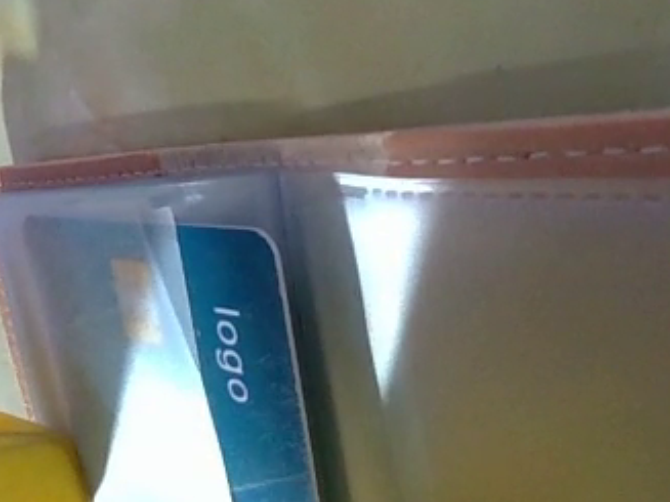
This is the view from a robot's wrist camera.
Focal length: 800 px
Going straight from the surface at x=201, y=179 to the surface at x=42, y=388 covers 6.2 centimetres.
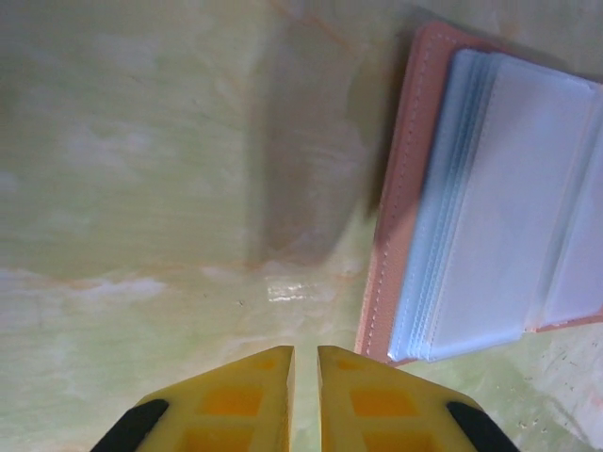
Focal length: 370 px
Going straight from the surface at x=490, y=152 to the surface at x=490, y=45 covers 3.3 centimetres.
